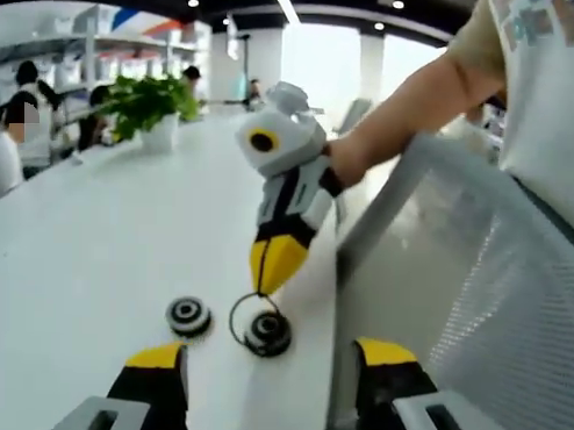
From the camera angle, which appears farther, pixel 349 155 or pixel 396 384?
pixel 349 155

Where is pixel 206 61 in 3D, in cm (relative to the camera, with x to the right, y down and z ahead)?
(-145.7, -298.2, 389.1)

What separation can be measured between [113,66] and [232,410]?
2.964 meters

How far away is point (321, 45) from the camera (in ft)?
13.658

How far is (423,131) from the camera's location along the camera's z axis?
0.856 ft

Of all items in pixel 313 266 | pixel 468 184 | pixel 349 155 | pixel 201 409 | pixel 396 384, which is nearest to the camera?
pixel 396 384

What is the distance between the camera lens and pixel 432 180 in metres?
0.243

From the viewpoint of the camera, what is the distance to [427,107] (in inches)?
9.83

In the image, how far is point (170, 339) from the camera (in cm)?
19.4

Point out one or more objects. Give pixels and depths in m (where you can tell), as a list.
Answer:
- green plant (146,104): 0.650 m
- thin black rubber ring (235,321)
- mesh chair (466,294)

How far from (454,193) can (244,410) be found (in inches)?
11.06

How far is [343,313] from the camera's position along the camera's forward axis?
287 millimetres

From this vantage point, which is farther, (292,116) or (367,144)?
(367,144)

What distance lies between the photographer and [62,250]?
28.2cm

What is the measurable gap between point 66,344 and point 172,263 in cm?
17.6

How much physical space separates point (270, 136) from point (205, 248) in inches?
7.30

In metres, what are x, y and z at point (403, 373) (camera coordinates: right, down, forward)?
(0.045, 0.057, 0.071)

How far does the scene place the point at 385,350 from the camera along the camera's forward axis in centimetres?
8.9
